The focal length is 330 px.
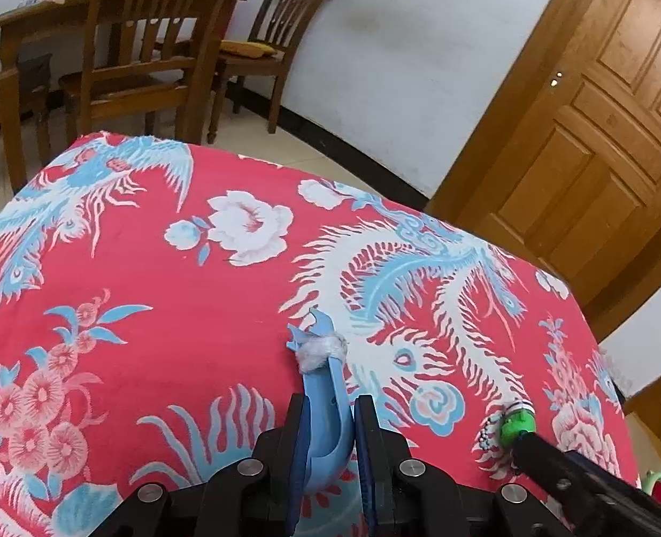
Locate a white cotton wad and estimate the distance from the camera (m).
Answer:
(321, 351), 0.142 m

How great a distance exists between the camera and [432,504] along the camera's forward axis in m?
0.057

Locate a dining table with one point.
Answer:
(48,12)

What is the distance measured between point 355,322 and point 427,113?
1350 mm

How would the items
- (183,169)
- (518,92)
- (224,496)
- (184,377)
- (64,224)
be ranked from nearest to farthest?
1. (224,496)
2. (184,377)
3. (64,224)
4. (183,169)
5. (518,92)

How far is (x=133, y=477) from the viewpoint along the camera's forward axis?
87 millimetres

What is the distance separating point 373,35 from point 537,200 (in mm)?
1046

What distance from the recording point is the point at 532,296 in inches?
11.24

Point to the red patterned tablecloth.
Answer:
[155,284]

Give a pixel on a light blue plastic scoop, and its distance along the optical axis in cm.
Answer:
(324, 413), 12.4 cm

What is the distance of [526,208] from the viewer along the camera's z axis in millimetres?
1302

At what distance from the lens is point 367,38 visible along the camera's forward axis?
49.44 inches

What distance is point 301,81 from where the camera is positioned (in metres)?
1.560

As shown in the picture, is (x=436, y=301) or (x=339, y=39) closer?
(x=436, y=301)

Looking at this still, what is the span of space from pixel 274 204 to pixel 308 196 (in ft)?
0.112

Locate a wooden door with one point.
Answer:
(626,129)

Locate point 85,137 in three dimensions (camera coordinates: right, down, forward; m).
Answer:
(-0.220, -0.131, 0.224)

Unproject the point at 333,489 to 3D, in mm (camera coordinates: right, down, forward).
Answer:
(1, 87, 111)

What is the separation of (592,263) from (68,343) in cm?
166.1

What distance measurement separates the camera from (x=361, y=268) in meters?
0.214

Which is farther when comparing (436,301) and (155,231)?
(436,301)

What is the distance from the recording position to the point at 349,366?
157mm
